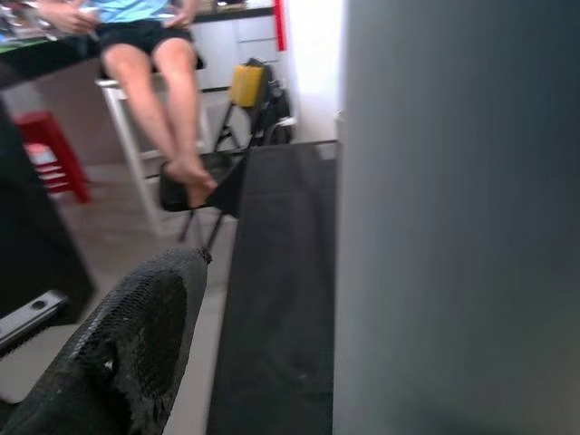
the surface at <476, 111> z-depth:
0.078 m
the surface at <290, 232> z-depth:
0.371 m
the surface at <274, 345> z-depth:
0.252 m
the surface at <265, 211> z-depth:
0.408 m
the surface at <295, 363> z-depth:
0.239 m
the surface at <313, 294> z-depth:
0.293 m
